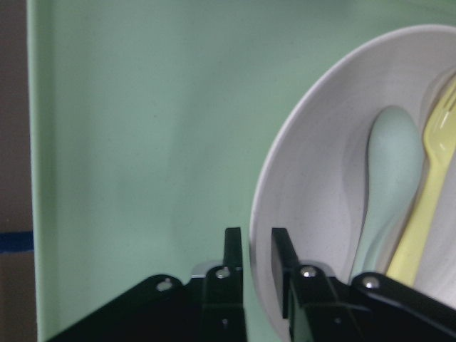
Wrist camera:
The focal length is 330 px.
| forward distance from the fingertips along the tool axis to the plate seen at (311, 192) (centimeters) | 2.3 |
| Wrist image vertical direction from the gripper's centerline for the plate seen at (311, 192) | up |
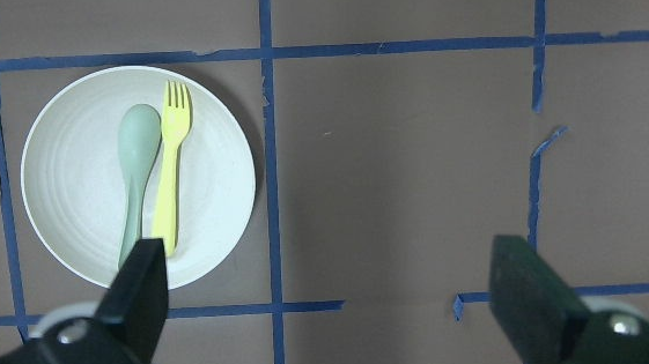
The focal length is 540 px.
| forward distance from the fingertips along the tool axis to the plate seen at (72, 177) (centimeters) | 30.3 |
